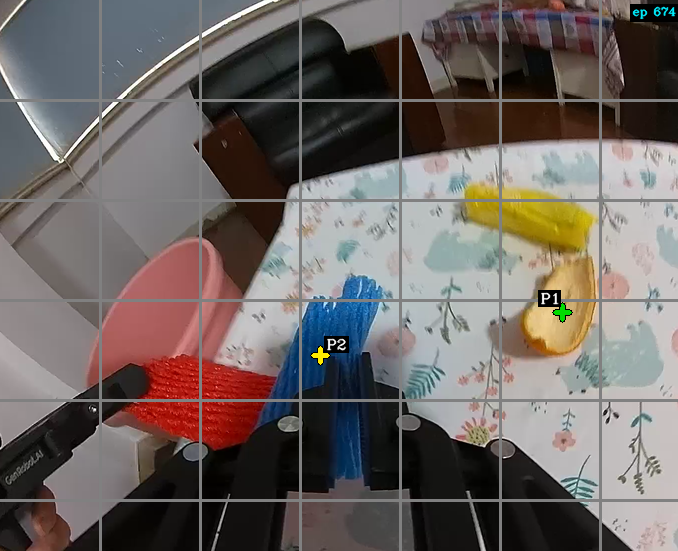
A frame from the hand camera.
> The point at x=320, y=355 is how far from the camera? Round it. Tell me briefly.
13 cm, roughly.
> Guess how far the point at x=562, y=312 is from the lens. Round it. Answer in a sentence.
I'd estimate 12 cm.
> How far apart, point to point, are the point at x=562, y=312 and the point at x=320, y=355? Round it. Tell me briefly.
approx 12 cm
